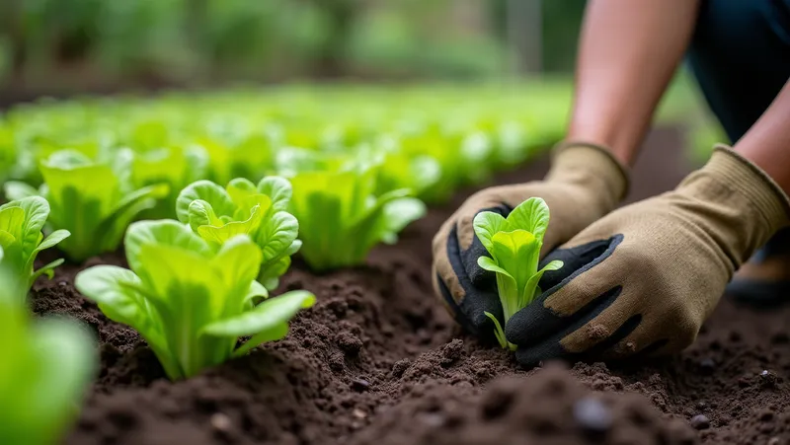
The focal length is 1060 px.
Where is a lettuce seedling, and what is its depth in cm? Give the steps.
Position in the image: (190, 295)
Edges: (79, 273), (288, 319)
Apparent size = sqrt((288 - 79)^2 + (319 - 273)^2) = 214 px
Real size ≈ 12.9 cm
Distance from the camera = focal length * real size / apparent size = 1060 * 12.9 / 214 = 63.9 cm
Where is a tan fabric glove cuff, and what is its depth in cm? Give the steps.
Position in the image: (591, 172)
Edges: (553, 150), (626, 193)
Apparent size = sqrt((626 - 553)^2 + (193 - 150)^2) = 85 px
Real size ≈ 7.5 cm
Distance from the camera = focal length * real size / apparent size = 1060 * 7.5 / 85 = 93.5 cm
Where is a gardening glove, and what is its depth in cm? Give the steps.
Position in the image: (571, 213)
Edges: (438, 294), (610, 156)
Apparent size = sqrt((610 - 438)^2 + (294 - 156)^2) = 221 px
Real size ≈ 17.5 cm
Distance from the camera = focal length * real size / apparent size = 1060 * 17.5 / 221 = 83.9 cm
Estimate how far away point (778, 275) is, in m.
1.142
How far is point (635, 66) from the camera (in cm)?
96.5
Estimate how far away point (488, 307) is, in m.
0.764
